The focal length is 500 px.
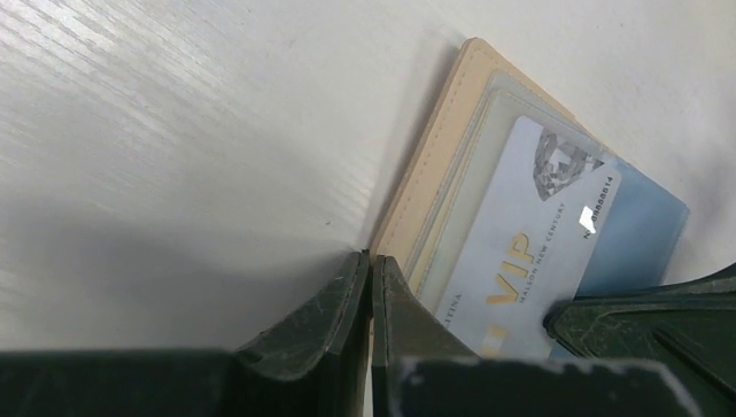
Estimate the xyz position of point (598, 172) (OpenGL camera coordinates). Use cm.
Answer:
(8.8, 1.4, -18.6)

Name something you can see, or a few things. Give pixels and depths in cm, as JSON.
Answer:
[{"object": "pale credit card", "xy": [541, 214], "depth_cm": 17.6}]

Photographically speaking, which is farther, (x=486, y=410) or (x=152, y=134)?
(x=152, y=134)

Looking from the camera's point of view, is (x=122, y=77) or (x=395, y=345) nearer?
(x=395, y=345)

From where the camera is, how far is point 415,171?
0.155 meters

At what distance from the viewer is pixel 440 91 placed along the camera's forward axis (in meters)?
0.160

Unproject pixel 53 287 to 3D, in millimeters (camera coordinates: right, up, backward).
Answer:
(-70, -18, -114)

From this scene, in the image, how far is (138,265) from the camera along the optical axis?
0.400 ft

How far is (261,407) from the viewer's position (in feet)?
0.147

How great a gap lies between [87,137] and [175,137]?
1.8cm

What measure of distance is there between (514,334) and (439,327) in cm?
10.4

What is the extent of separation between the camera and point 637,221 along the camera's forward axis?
0.205 metres

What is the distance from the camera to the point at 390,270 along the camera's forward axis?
128 millimetres

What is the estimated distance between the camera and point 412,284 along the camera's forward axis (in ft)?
0.522

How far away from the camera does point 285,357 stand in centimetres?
7.5

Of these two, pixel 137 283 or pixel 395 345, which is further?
pixel 137 283

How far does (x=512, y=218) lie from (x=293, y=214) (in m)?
0.078

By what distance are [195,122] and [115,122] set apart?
18 millimetres
